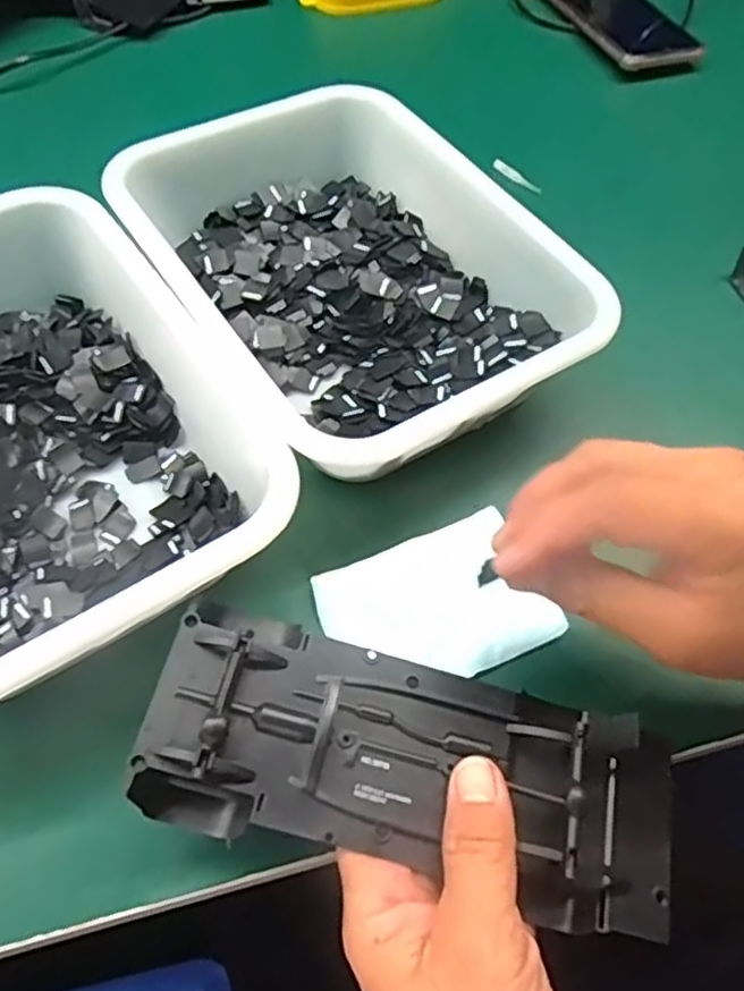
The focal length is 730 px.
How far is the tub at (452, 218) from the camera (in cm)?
39.7
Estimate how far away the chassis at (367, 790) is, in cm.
26.6
